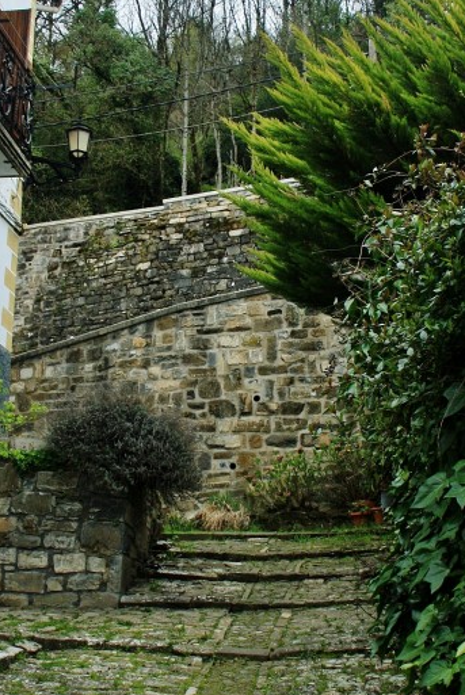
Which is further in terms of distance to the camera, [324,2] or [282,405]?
[324,2]

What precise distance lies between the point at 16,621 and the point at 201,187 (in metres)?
16.1

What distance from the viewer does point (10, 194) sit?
12.9 meters

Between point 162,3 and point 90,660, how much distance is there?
22.5 metres

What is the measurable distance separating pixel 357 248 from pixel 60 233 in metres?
11.4

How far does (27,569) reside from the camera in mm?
10346

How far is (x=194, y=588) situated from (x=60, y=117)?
1577 cm

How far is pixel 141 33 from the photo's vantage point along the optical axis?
27.4m

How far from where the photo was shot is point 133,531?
424 inches

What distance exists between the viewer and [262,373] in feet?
51.9

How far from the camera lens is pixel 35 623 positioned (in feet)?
30.3

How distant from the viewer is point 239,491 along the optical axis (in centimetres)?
1526

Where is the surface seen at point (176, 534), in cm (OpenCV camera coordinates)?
(-66, 220, 1344)

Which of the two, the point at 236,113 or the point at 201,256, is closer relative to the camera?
the point at 201,256

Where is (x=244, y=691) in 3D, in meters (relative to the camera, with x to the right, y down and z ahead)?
(0.08, 2.18, 7.22)

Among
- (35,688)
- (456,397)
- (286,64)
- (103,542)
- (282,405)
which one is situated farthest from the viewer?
(282,405)

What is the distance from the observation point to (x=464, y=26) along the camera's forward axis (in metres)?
8.03

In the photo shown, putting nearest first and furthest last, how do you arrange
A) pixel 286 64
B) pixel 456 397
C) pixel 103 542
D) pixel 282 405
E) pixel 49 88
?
pixel 456 397, pixel 286 64, pixel 103 542, pixel 282 405, pixel 49 88

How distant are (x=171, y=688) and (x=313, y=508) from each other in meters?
7.00

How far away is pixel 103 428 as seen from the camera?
34.5 feet

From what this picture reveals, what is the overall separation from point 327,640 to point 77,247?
468 inches

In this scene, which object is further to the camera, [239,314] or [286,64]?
[239,314]

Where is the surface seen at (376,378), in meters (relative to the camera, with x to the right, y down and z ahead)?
(0.58, 0.13, 4.61)
